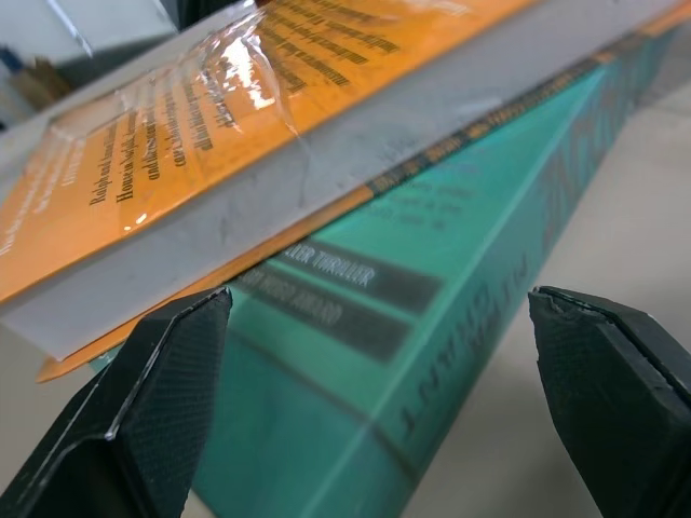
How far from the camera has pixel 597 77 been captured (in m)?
0.138

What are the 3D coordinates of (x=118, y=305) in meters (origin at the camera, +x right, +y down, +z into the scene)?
(-0.069, 0.015, 0.132)

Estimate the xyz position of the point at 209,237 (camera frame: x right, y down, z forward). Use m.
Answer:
(-0.040, -0.006, 0.132)

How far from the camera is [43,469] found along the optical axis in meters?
0.054

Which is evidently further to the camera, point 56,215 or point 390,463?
point 56,215

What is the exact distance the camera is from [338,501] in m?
0.083

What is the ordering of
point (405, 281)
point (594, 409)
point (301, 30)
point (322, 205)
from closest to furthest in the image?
point (594, 409), point (405, 281), point (322, 205), point (301, 30)

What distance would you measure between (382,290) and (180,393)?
52 mm

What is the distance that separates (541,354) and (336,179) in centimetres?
8.0

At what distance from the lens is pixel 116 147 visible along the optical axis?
0.556ft

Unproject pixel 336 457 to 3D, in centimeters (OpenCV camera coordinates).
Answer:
(-0.1, 3.9, 8.2)

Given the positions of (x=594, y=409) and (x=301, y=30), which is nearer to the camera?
(x=594, y=409)

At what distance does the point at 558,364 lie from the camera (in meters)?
0.086

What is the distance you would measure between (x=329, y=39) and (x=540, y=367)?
5.61 inches

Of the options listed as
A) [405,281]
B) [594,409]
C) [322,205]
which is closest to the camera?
[594,409]

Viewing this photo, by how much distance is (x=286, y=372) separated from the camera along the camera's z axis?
9.9 cm

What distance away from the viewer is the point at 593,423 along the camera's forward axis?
7.3 centimetres

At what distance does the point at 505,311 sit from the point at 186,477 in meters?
0.090

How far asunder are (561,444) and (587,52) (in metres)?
0.127

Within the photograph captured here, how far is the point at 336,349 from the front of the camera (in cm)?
9.7

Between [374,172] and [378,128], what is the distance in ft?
0.048

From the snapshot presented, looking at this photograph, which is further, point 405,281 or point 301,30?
point 301,30

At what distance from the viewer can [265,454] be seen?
0.281 ft
